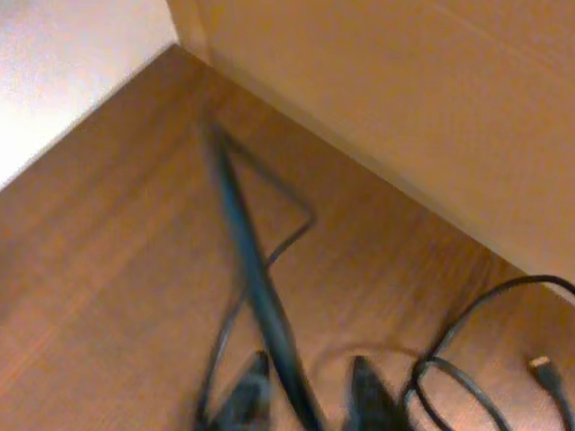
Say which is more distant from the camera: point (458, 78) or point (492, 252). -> point (492, 252)
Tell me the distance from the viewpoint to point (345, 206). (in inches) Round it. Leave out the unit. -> 16
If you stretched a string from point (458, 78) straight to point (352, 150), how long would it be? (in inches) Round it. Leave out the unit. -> 6
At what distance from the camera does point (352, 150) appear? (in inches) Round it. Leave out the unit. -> 17
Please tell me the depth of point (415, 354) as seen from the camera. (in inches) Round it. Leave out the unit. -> 14
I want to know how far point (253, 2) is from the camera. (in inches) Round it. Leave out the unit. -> 15
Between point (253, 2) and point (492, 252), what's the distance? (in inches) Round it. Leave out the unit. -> 12
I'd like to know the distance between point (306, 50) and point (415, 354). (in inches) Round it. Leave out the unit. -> 11
